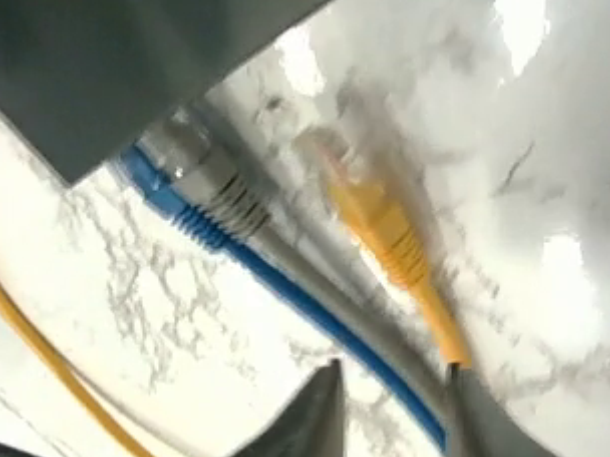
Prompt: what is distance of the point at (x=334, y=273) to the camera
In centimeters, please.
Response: Approx. 20.7 centimeters.

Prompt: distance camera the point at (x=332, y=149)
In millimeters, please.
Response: Approx. 178 millimeters.

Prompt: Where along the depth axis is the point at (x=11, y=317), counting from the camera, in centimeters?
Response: Approx. 32.9 centimeters.

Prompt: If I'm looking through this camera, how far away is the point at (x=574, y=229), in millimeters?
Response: Approx. 156 millimeters.

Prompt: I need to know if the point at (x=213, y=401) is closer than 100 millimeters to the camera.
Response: No.

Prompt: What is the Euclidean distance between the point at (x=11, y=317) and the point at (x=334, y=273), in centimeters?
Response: Approx. 17.7 centimeters.

